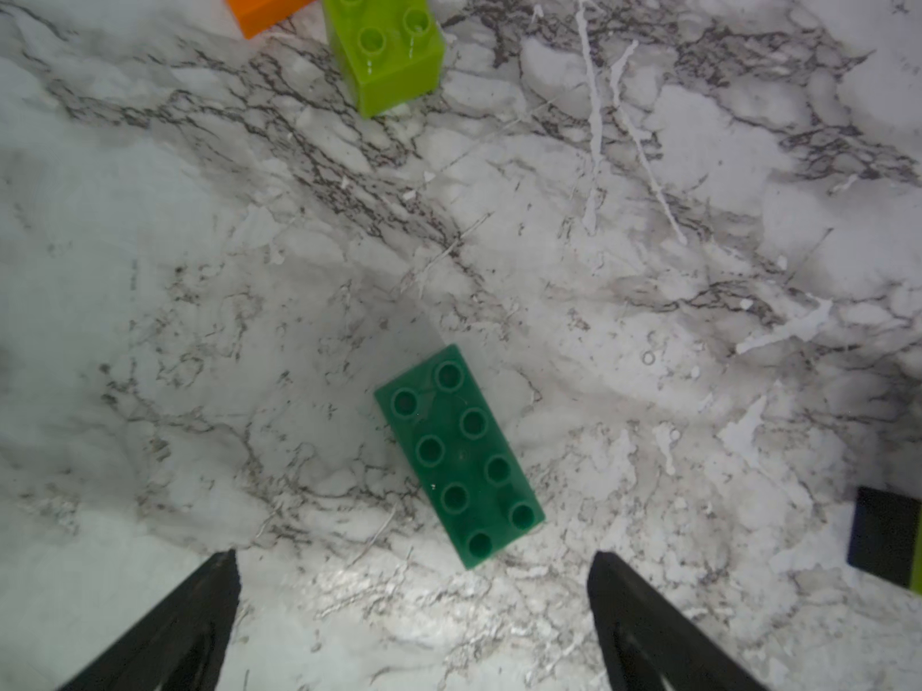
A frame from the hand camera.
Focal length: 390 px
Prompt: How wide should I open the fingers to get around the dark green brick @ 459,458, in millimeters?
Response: about 31mm

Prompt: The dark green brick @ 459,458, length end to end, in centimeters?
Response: about 6.2cm

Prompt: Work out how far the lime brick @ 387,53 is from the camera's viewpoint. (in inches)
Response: about 4.9in

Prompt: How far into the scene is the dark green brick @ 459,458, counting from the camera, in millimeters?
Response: about 125mm

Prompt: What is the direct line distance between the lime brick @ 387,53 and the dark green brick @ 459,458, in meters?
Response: about 0.124m

